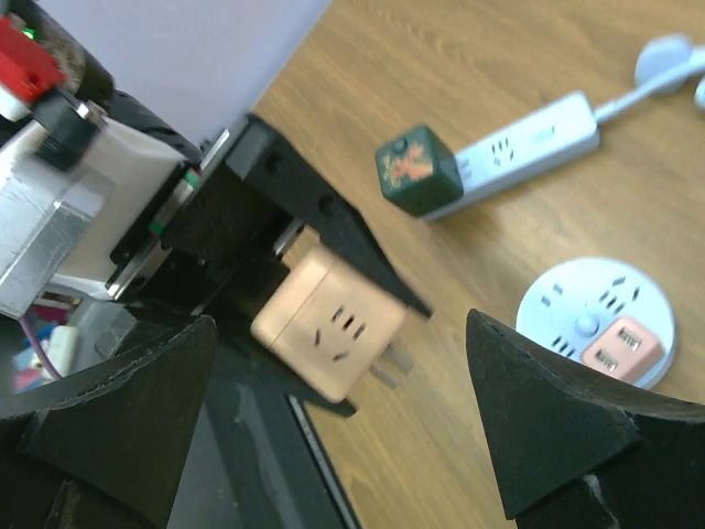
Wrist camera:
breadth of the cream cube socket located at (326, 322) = 55 mm
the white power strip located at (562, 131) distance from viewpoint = 356 mm
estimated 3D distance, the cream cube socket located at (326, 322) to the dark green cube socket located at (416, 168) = 207 mm
